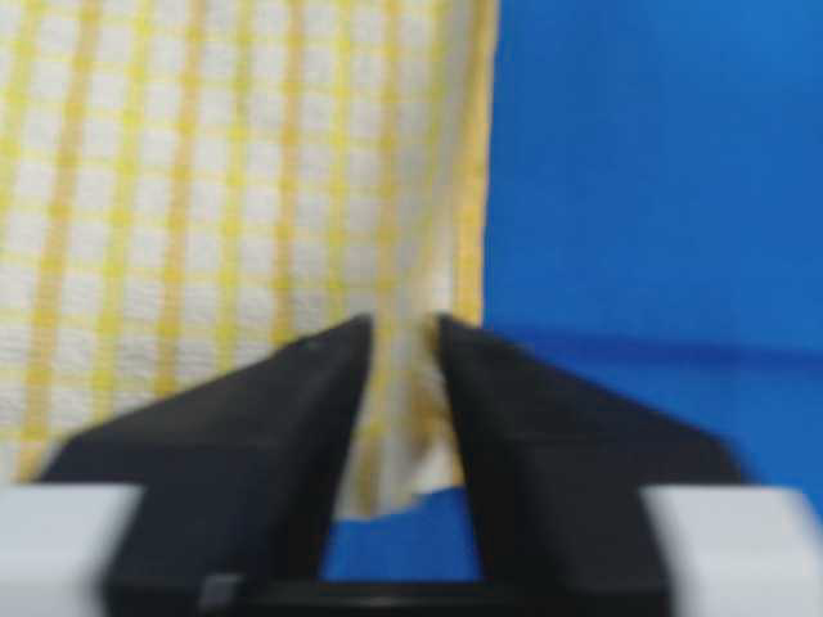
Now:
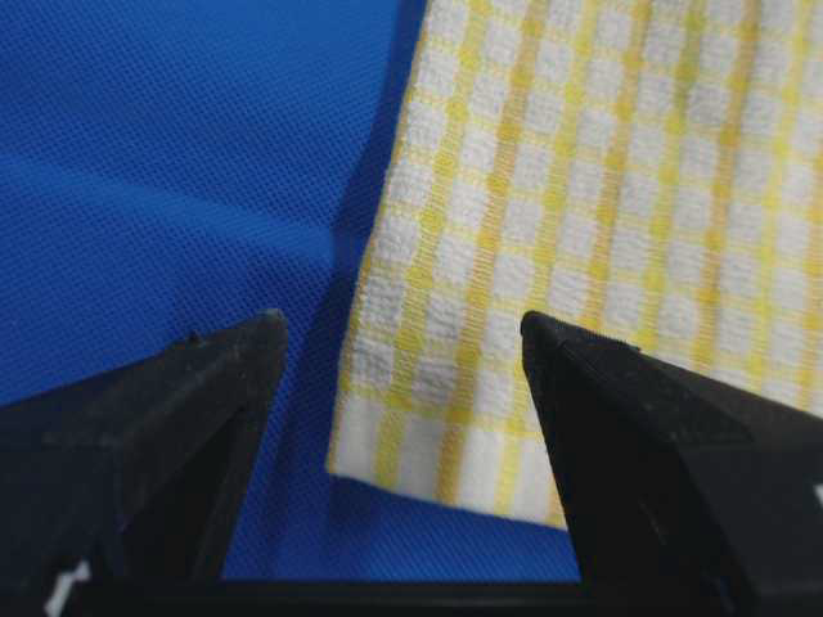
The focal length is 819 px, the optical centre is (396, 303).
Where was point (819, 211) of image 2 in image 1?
[385, 190]
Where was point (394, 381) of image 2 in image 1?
out of view
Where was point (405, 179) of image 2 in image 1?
out of view
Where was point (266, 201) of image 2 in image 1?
out of view
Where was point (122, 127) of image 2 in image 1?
out of view
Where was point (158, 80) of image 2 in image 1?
out of view
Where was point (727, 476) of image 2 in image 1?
on the gripper
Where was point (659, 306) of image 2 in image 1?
[235, 299]
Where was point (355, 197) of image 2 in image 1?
out of view
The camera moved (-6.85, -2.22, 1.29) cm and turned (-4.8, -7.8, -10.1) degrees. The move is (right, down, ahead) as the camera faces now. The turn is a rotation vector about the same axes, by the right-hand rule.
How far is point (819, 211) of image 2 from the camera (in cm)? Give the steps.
Same point in image 1: (385, 190)
Lens distortion: small
Corrected for the turn = (385, 190) rotated by (4.8, 7.8, 10.1) degrees = (524, 128)
Parallax in x = 524 - 819 = -295 px
Pixels from centre = 524 - 396 = 128 px
Depth = (focal length * move right - pixels from centre * move ahead) / parallax = (819 * (-6.85) - 128 * 1.29) / (-295) = (-5610.15 - 165.12) / (-295) = -5775.27 / (-295) = 19.6 cm
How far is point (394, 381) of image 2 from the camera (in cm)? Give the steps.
Same point in image 1: out of view, so can't triangulate
Estimated depth ~ 17.1 cm
